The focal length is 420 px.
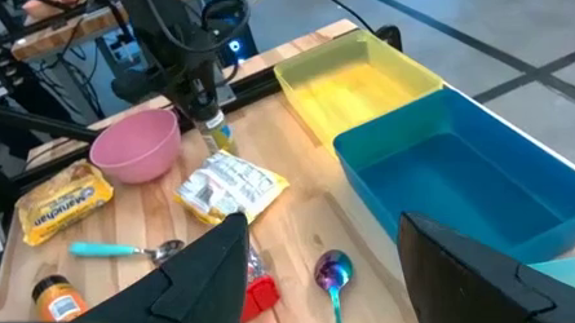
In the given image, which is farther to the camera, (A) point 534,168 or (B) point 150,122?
(B) point 150,122

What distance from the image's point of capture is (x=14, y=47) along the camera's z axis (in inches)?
62.19

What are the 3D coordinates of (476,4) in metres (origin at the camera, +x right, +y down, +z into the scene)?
(1.184, -0.985, 2.634)

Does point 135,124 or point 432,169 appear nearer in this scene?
point 432,169

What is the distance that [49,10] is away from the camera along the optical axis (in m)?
1.68

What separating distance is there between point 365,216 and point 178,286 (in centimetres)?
48.0

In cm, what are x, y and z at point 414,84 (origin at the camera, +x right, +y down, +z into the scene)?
(20.2, -12.3, 67.4)

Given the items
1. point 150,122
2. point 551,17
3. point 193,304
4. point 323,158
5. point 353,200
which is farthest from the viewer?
point 551,17

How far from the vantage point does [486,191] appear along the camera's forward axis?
510 millimetres

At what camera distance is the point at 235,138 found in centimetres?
73.4

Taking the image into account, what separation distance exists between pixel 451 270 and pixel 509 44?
2.49 meters

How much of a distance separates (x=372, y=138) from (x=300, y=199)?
0.13 metres

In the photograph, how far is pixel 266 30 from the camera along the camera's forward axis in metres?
3.16

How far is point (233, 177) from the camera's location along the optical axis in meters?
0.59

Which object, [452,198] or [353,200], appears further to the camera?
[353,200]

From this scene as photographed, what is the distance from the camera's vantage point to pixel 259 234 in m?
0.56

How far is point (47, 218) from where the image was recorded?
64.2cm

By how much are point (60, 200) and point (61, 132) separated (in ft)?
0.42

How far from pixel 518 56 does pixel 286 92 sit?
184.5 cm

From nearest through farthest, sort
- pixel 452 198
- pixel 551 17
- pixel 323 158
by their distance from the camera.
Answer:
1. pixel 452 198
2. pixel 323 158
3. pixel 551 17

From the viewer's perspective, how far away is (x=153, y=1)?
0.47 m

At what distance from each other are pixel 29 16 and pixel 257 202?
5.400ft

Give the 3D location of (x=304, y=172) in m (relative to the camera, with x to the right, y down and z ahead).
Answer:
(0.025, 0.016, 0.623)
